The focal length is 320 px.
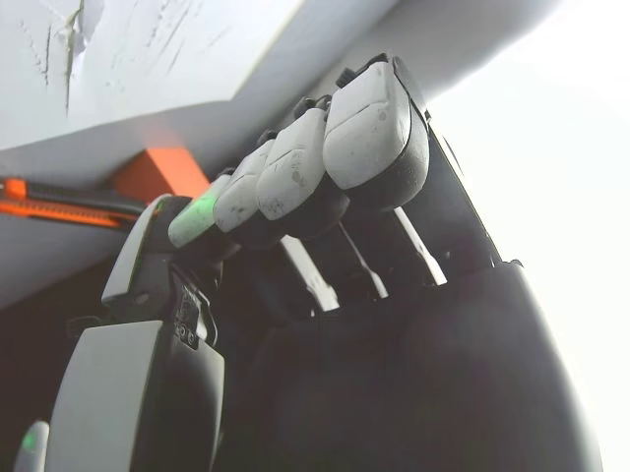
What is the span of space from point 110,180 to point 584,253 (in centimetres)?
51.0

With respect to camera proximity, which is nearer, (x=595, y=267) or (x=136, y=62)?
(x=136, y=62)

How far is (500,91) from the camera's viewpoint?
1.050ft

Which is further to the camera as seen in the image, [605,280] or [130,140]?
[605,280]

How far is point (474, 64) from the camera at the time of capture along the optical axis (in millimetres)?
316

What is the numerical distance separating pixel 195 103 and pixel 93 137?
0.080m

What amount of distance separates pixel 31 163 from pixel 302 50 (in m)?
0.228

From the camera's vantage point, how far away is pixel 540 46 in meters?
0.281

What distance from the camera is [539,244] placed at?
1.270 ft

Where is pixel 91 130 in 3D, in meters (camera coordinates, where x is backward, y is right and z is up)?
(-0.212, -0.162, 0.080)

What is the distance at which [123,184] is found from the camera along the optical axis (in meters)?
0.321

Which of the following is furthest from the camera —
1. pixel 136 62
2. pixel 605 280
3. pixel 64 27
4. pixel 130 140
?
pixel 605 280

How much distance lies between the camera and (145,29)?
15.6 centimetres

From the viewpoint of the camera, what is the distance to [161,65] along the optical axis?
192 millimetres

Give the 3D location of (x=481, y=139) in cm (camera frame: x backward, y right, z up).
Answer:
(-35.5, 15.9, 12.3)

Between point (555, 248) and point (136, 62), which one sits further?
point (555, 248)

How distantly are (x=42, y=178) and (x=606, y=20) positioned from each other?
17.84 inches

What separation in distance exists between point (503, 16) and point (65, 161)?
377 mm

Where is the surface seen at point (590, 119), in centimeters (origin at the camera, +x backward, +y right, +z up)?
(-29.6, 23.5, 12.2)

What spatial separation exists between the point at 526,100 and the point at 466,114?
0.057m

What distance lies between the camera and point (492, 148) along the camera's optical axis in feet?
1.167

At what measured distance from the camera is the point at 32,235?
1.096 ft

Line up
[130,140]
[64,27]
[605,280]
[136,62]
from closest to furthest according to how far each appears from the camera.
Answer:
[64,27] → [136,62] → [130,140] → [605,280]
